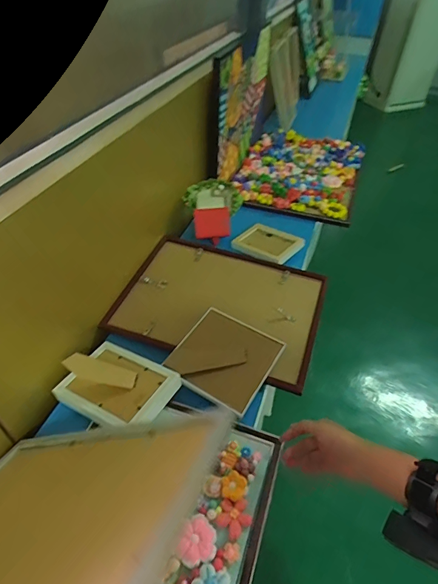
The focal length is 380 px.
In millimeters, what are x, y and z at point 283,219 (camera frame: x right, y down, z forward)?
(184, -206, 1076)

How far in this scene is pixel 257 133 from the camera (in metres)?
1.359

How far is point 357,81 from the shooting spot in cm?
205.6

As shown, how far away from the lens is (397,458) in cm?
47.2

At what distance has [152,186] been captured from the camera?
42.07 inches

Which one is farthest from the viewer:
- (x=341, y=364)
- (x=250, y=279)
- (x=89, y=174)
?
(x=341, y=364)

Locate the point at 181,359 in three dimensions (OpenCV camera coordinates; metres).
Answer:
(-0.069, 0.123, 0.696)

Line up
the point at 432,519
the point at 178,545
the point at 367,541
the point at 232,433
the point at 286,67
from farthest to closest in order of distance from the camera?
the point at 286,67, the point at 367,541, the point at 232,433, the point at 178,545, the point at 432,519

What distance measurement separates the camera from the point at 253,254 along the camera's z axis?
931 mm

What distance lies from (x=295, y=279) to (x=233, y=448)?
408mm

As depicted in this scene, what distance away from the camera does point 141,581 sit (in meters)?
0.562

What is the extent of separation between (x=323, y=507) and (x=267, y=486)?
93.3cm

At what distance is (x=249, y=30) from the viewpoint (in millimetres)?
1194

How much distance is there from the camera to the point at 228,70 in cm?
96.5

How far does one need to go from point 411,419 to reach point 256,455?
115.0cm

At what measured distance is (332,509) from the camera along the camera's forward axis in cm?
132.1

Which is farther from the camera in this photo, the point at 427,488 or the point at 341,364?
the point at 341,364

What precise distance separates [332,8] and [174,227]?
5.982 ft

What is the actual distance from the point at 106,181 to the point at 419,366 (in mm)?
1430

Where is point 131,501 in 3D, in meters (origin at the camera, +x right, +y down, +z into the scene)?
(-0.141, 0.337, 0.610)

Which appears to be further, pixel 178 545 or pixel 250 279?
pixel 250 279

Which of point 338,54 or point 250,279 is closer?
point 250,279

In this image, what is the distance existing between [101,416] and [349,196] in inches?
35.29
